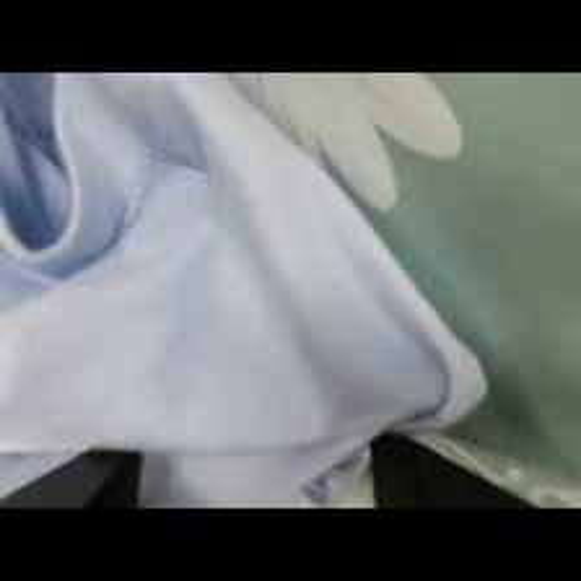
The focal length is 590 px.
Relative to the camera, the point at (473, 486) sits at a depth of 5.8 inches.
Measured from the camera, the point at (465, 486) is 5.9 inches away.
